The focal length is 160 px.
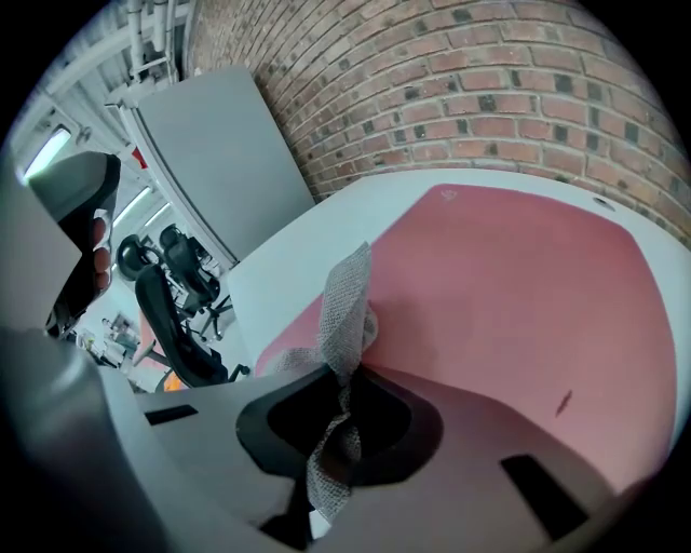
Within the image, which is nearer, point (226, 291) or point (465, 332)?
point (465, 332)

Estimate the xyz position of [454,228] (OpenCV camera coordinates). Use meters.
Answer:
(0.136, -0.067, 0.178)

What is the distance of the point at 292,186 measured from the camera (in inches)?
27.29

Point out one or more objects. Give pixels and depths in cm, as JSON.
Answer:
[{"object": "grey cloth", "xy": [348, 297], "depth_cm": 9.6}]

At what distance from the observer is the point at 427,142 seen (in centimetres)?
35.2

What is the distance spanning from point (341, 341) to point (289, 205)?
0.79 metres

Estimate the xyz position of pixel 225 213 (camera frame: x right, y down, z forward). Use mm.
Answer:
(-477, -271, 531)

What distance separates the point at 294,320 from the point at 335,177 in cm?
73.2

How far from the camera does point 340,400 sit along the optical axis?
9.7 cm

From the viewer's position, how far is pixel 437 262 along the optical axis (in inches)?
5.97

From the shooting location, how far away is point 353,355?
0.302 ft

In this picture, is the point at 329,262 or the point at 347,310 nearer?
the point at 347,310

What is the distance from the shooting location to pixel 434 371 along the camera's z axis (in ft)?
0.30

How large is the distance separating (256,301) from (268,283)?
3.9 centimetres

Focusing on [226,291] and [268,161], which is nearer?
[268,161]

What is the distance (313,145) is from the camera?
0.60m

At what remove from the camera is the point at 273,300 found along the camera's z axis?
0.725 feet

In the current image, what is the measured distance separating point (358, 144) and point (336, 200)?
0.27m
